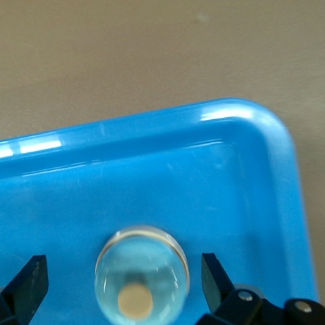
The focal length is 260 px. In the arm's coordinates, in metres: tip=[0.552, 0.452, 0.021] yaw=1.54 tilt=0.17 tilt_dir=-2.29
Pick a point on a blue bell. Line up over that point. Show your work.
Blue bell: at (141, 275)
Going straight down, the gripper lands at: (124, 258)
Gap right in the image ≈ 0.012 m
Gap up in the image ≈ -0.006 m
Image right, in the arm's axes = (cos(yaw), sin(yaw)) = (cos(1.54), sin(1.54)) = (0.031, 1.000)
Image up, in the arm's axes = (-sin(yaw), cos(yaw)) = (-1.000, 0.031)
Move = gap right × image right + gap up × image up = 0.012 × (0.031, 1.000) + (-0.006) × (-1.000, 0.031) = (0.006, 0.012) m
Goal = tip + move = (0.552, 0.452) + (0.006, 0.012) = (0.558, 0.464) m
Distance to move = √(0.006² + 0.012²) = 0.013 m
Already lined up (within 0.02 m)? 0.013 < 0.02, so yes
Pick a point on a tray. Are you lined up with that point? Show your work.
Tray: at (127, 135)
Going straight down, the gripper lands at: (124, 258)
Gap right in the image ≈ 0.004 m
Gap up in the image ≈ 0.076 m
Image right, in the arm's axes = (cos(yaw), sin(yaw)) = (cos(1.54), sin(1.54)) = (0.031, 1.000)
Image up, in the arm's axes = (-sin(yaw), cos(yaw)) = (-1.000, 0.031)
Move = gap right × image right + gap up × image up = 0.004 × (0.031, 1.000) + 0.076 × (-1.000, 0.031) = (-0.076, 0.006) m
Goal = tip + move = (0.552, 0.452) + (-0.076, 0.006) = (0.476, 0.458) m
Distance to move = √((-0.076)² + 0.006²) = 0.076 m
Lined up (within 0.02 m)? 0.076 ≥ 0.02, so no
